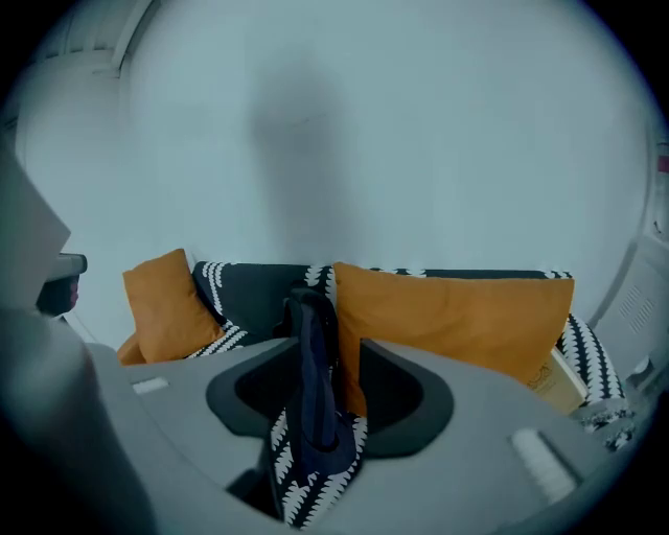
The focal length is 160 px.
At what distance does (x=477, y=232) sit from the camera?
287 millimetres

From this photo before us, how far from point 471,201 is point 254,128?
58.6 centimetres

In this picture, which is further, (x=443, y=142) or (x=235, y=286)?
(x=235, y=286)

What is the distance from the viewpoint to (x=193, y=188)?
1.633 feet

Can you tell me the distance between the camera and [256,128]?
0.34 metres

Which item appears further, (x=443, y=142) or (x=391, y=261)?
(x=391, y=261)

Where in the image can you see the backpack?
(312, 366)

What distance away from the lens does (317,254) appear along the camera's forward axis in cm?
46.9

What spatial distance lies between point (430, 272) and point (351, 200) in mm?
269

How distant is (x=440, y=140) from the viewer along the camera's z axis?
234mm

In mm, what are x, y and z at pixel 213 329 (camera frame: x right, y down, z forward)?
(-586, 323, 632)

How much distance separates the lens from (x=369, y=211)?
1.203 ft

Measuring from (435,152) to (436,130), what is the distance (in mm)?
46

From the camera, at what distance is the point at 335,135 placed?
301 mm

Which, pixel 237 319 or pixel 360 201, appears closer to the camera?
pixel 360 201

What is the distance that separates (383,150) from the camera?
0.29m

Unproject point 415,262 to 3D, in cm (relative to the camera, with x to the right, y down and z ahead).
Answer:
(21.0, -0.2, 38.1)

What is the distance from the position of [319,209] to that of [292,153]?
16.6cm
